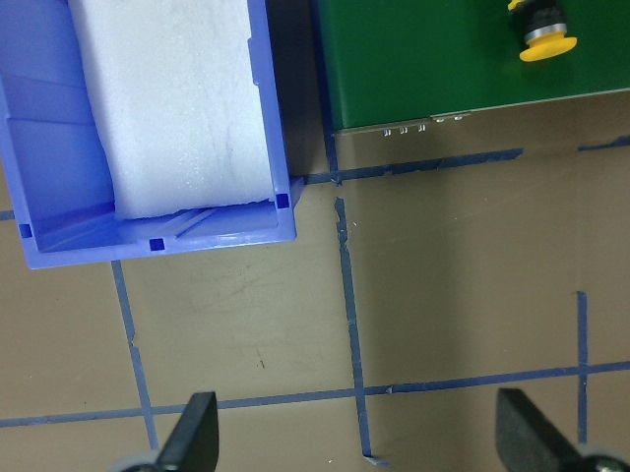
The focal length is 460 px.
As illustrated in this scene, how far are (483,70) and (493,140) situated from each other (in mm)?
98

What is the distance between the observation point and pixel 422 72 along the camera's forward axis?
0.360m

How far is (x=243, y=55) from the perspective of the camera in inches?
15.41

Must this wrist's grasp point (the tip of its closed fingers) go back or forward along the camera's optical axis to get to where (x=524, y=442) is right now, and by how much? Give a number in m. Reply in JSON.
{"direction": "back", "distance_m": 0.036}

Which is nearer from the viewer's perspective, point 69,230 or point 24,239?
point 24,239

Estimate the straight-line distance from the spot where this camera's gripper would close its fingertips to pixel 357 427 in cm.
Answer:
38.6

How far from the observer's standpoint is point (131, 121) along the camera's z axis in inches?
15.99

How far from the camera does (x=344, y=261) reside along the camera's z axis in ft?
1.542

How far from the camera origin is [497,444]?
0.475 ft

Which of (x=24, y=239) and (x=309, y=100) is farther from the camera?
(x=309, y=100)

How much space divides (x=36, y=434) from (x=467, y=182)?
557mm

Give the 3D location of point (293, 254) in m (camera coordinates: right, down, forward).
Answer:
(-0.026, 0.020, 0.470)

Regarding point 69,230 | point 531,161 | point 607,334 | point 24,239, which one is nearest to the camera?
point 24,239

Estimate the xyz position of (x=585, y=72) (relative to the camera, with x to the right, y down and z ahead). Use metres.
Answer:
(0.209, -0.128, 0.357)

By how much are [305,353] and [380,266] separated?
125mm

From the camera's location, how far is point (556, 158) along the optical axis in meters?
0.442

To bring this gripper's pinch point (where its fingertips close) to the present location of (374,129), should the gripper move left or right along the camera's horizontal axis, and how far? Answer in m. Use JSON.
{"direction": "right", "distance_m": 0.033}

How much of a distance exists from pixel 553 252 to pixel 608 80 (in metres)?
0.175

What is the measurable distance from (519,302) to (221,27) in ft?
1.286

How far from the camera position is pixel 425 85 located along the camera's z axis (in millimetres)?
362

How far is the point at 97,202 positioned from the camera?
0.411 m

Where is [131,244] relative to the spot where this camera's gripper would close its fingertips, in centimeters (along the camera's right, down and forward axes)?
(-14.9, -5.2, 17.3)

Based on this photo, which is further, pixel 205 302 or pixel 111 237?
pixel 205 302

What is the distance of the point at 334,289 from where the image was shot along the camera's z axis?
1.565ft

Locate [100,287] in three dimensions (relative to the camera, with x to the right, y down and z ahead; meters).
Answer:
(-0.232, 0.056, 0.484)

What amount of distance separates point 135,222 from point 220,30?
0.599 ft

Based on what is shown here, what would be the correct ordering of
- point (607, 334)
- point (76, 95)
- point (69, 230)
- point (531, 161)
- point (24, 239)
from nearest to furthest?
point (24, 239) → point (69, 230) → point (76, 95) → point (531, 161) → point (607, 334)
